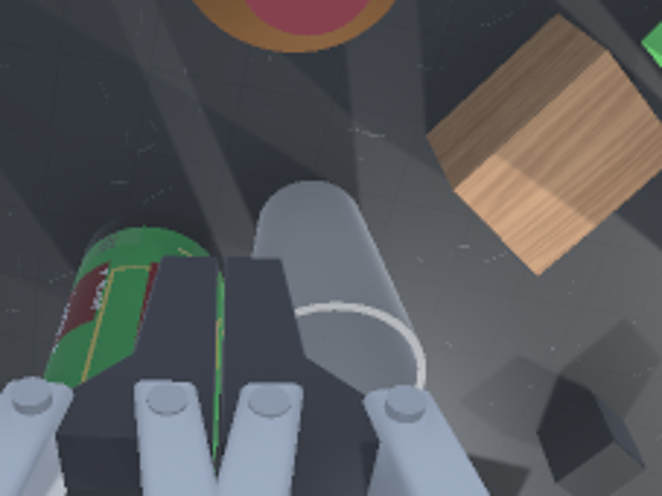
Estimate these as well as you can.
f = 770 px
Query: the cup at (339, 278) further from lens than the cube at (590, 450)
Reply YES or NO.
Result: NO
Query: Which is closest to the camera between the spot at pixel (613, 328) and the spot at pixel (153, 118)?
Result: the spot at pixel (153, 118)
Query: So how much further back is the spot at pixel (479, 462) than the spot at pixel (7, 124), then (millimetres)? A rough figure will do.
Result: 139 millimeters
